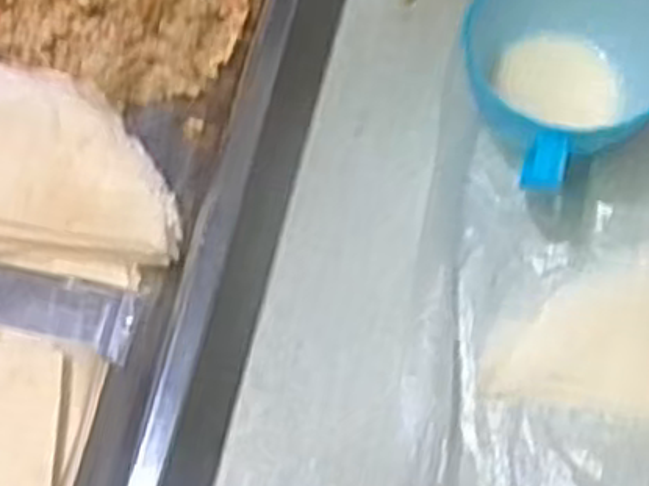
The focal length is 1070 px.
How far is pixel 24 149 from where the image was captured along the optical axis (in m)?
0.444

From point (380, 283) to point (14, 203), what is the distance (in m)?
0.157

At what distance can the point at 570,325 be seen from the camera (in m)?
0.444

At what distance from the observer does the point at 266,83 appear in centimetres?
44.3

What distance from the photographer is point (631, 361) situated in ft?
1.433

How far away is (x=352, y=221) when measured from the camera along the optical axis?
467 millimetres

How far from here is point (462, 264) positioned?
45.7 centimetres

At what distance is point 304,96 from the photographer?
1.596 feet

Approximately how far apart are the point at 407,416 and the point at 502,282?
0.071m

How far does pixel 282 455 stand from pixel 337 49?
0.188m

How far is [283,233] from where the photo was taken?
463mm

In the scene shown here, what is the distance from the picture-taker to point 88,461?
0.422 metres

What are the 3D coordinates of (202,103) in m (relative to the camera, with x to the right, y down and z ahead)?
(-0.055, -0.063, 0.482)

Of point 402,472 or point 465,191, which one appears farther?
point 465,191

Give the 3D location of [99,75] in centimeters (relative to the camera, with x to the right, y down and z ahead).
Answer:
(-9.7, -7.2, 45.9)

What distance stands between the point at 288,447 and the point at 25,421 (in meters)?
0.105

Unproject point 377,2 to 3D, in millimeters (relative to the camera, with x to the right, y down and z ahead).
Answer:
(24, -112, 504)

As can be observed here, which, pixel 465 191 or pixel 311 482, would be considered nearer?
pixel 311 482

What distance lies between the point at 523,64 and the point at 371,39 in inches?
2.78

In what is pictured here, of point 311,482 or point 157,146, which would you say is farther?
point 157,146

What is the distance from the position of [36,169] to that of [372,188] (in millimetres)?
145
